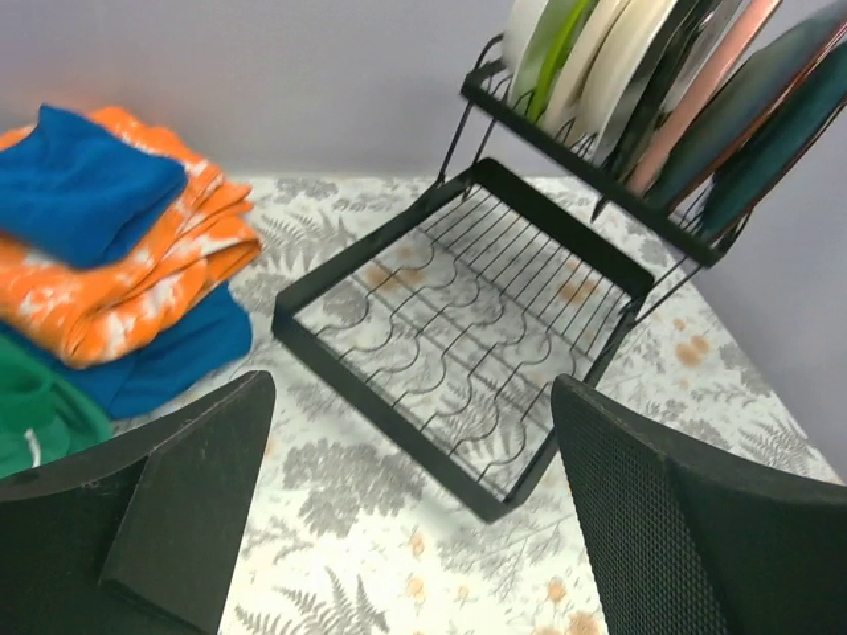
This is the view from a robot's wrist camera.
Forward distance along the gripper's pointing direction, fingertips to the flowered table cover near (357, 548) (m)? 0.050 metres
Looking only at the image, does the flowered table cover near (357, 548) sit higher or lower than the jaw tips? lower
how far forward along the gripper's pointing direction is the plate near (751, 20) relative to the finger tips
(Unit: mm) 294 millimetres
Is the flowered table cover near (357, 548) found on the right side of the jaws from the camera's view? no
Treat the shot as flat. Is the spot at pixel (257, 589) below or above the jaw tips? below
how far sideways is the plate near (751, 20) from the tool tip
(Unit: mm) right by 225 millimetres
